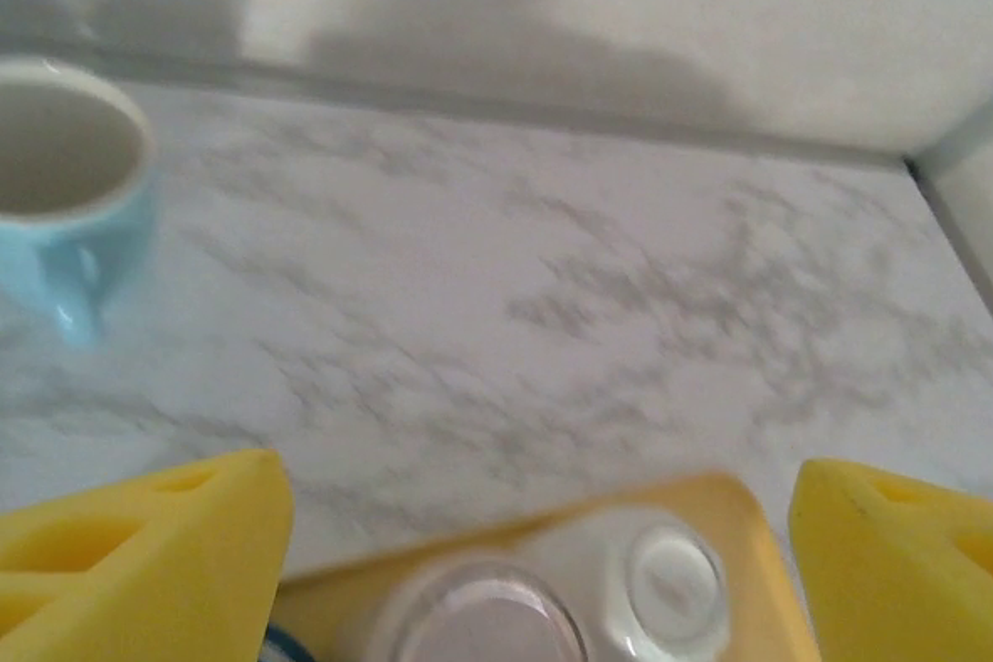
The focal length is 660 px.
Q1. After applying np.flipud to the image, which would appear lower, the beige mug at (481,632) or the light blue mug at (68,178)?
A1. the light blue mug

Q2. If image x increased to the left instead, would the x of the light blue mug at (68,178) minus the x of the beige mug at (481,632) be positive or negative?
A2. positive

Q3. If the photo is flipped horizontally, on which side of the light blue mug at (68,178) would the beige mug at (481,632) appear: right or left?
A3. left

